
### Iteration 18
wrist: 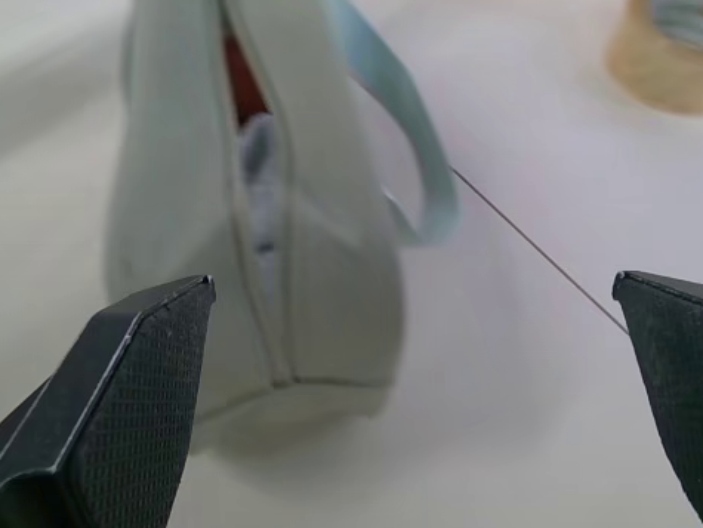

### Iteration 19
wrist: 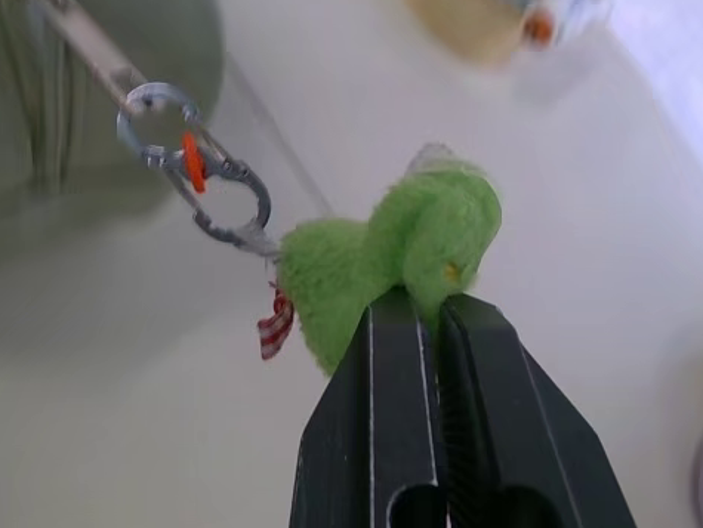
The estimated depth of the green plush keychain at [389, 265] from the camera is 10.0cm.
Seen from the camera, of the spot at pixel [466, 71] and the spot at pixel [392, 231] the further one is the spot at pixel [466, 71].
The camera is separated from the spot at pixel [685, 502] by 37.5cm.
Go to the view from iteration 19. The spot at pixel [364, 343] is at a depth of 7.5cm.
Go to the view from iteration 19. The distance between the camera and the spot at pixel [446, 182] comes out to 9.5cm.
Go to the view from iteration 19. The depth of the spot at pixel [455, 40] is 43.0cm.
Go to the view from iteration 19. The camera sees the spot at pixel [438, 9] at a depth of 40.8cm.
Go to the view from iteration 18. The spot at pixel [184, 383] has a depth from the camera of 9.0cm.
